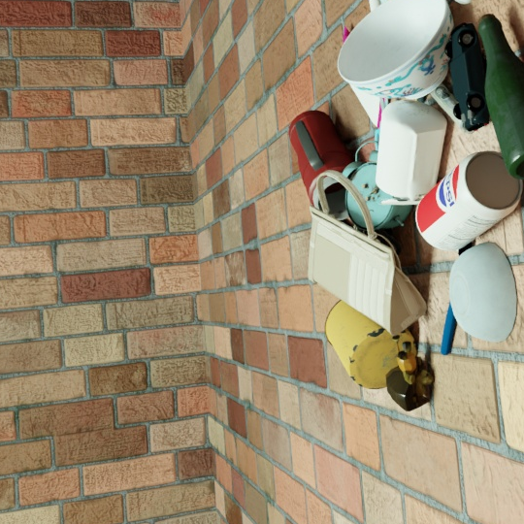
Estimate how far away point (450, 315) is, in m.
1.018
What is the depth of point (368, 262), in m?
1.092
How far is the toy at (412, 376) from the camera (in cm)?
111.9
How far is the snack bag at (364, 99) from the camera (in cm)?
128.2
